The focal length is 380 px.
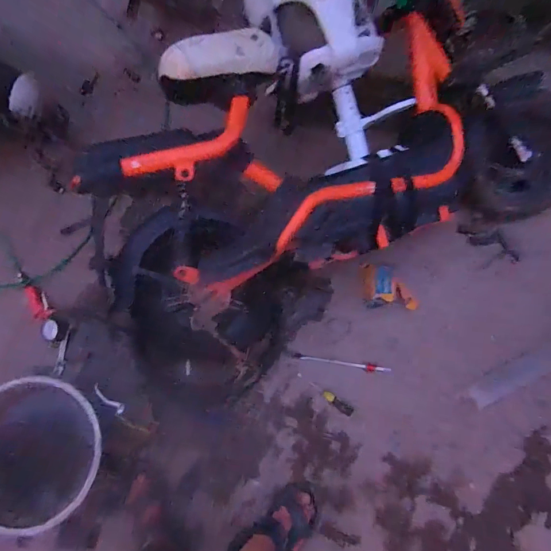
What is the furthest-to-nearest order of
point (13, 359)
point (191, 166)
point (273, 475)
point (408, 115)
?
1. point (13, 359)
2. point (273, 475)
3. point (408, 115)
4. point (191, 166)

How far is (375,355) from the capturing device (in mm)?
1132

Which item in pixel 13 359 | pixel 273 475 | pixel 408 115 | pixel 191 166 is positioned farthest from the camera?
pixel 13 359

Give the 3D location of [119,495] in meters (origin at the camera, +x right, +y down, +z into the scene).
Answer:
(-0.445, 0.625, 1.076)

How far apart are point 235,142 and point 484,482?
1109 millimetres

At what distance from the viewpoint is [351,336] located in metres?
1.140

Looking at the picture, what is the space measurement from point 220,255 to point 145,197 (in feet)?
0.731

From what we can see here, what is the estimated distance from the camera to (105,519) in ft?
3.457

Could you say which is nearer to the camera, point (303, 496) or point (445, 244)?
point (303, 496)

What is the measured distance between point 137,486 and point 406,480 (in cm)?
75.4

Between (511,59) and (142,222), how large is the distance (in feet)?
3.466

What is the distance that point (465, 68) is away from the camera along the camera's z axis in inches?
43.85

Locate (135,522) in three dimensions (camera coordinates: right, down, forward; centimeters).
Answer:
(-38.9, 68.4, 105.0)

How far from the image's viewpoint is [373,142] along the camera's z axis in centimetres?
101.9

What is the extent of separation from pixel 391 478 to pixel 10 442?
1.052 meters

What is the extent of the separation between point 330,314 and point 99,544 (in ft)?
2.937

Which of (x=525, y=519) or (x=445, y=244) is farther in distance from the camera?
(x=445, y=244)

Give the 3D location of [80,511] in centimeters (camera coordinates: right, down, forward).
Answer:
(-53.0, 64.3, 102.9)

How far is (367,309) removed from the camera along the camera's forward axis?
1138 mm

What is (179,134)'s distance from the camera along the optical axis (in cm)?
89.2

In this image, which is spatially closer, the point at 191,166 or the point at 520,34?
the point at 191,166

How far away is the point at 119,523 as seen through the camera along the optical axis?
3.437 feet

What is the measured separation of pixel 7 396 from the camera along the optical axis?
1037 mm
